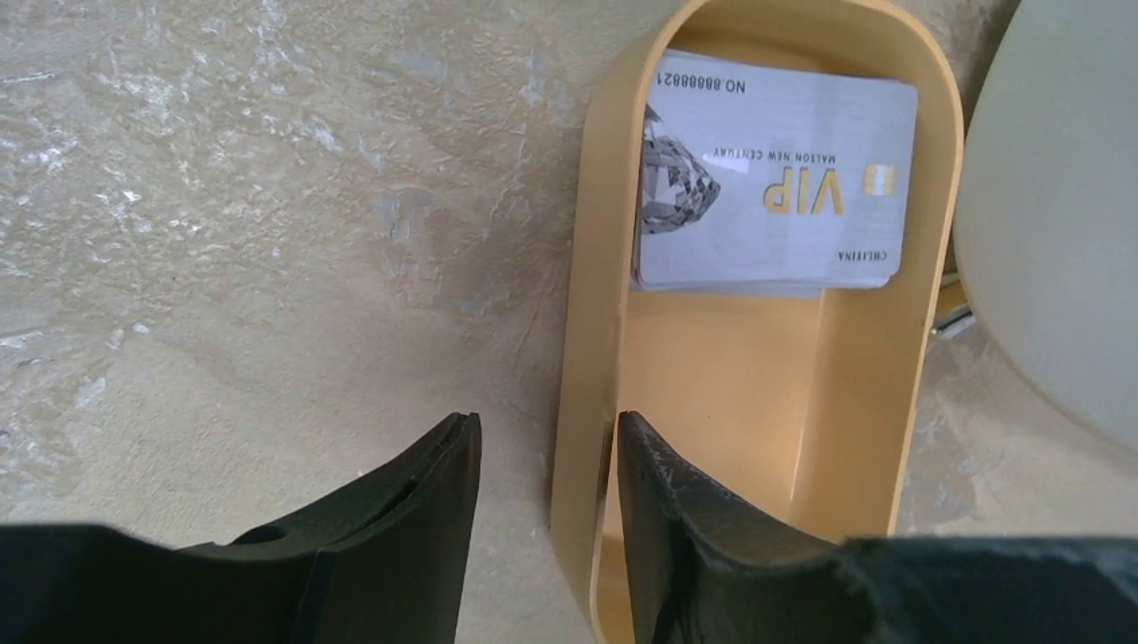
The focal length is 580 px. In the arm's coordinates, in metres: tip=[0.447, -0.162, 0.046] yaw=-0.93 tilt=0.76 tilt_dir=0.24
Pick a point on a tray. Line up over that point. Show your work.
Tray: at (768, 381)
Spot straight below the gripper: (518, 396)
Offset right in the picture: about 0.090 m
Offset up in the picture: about -0.002 m
Picture right, in the arm's axes = (cos(yaw), sin(yaw)) = (cos(-0.93), sin(-0.93)) = (0.598, -0.802)
Picture up, in the arm's axes = (-sin(yaw), cos(yaw)) = (0.802, 0.598)
Move = offset right * picture right + offset up * picture up = 0.090 * (0.598, -0.802) + (-0.002) * (0.802, 0.598) = (0.052, -0.073) m
Target = tip + move = (0.447, -0.162) + (0.052, -0.073) = (0.499, -0.235) m
Length of the move = sqrt(0.052^2 + (-0.073)^2) = 0.090 m
Lined up before the move (within 0.02 m)? 0.090 >= 0.02, so no
